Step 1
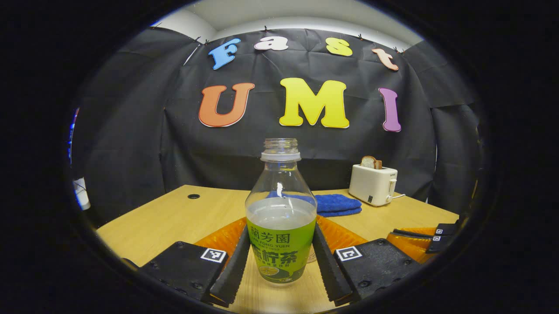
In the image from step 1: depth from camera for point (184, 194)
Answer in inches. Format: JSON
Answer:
{"answer_in": 18.1}
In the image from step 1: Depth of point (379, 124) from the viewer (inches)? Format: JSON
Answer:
{"answer_in": 23.4}
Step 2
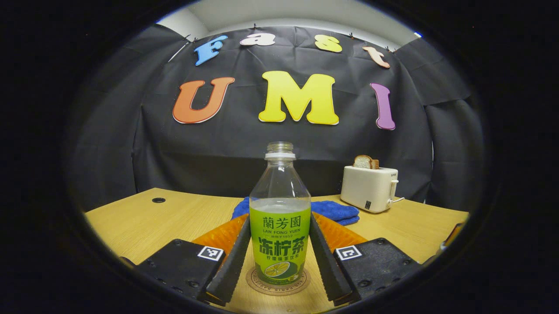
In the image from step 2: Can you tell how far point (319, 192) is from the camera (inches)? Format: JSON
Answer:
{"answer_in": 20.3}
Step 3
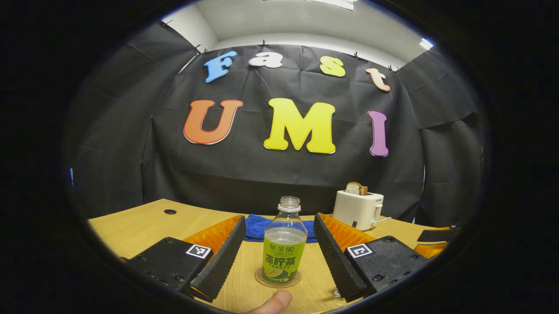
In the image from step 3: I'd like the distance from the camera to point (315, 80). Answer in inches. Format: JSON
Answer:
{"answer_in": 26.2}
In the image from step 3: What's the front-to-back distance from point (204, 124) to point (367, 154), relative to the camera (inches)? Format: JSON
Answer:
{"answer_in": 4.1}
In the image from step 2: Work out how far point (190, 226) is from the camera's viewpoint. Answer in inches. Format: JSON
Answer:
{"answer_in": 9.0}
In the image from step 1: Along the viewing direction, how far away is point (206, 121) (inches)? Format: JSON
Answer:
{"answer_in": 22.1}
